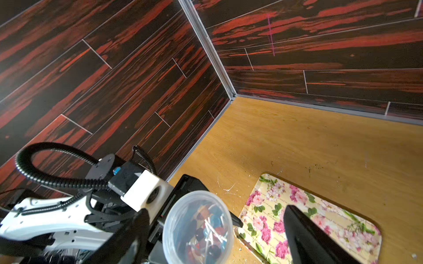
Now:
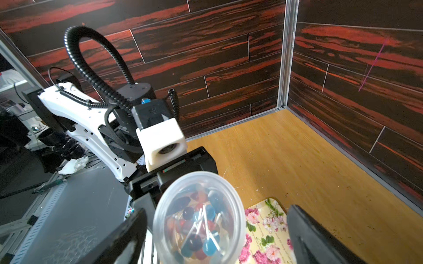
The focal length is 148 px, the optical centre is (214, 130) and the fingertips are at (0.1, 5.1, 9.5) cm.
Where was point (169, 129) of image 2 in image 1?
[145, 180]
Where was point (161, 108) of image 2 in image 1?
[131, 169]
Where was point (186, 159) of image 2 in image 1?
[175, 193]
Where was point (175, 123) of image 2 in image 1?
[148, 173]
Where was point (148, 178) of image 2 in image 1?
[152, 230]
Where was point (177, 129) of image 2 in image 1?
[152, 176]
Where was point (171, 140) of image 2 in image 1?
[151, 188]
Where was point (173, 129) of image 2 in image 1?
[149, 179]
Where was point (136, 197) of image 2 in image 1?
[149, 251]
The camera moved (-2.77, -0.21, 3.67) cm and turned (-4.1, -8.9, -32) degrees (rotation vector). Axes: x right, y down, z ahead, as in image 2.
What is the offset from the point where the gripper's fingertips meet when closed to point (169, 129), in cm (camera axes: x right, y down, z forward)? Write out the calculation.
In image 1: (145, 180)
Lens distortion: small, but non-square pixels can throw off triangulation
Depth by eye ≈ 12.8 cm
Right of the camera = (x − centre x) × depth / focal length = (169 − 214) × 12.8 / 148 = -3.9 cm
Down from the camera = (y − centre y) × depth / focal length = (129 − 130) × 12.8 / 148 = -0.1 cm
From the fingertips = (right, down, depth) − fingertips = (-3.9, -0.1, 12.8) − (0.1, 5.1, 9.5) = (-4.0, -5.2, 3.3) cm
Would the fingertips close on that exact spot? no
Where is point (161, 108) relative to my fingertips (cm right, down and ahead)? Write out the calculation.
In image 1: (131, 169)
Lens distortion: small, but non-square pixels can throw off triangulation
Depth by eye ≈ 13.6 cm
Right of the camera = (x − centre x) × depth / focal length = (161 − 214) × 13.6 / 148 = -4.9 cm
Down from the camera = (y − centre y) × depth / focal length = (108 − 130) × 13.6 / 148 = -2.0 cm
From the fingertips = (right, down, depth) − fingertips = (-4.9, -2.0, 13.6) − (0.1, 5.1, 9.5) = (-5.0, -7.1, 4.1) cm
Would the fingertips close on that exact spot? no
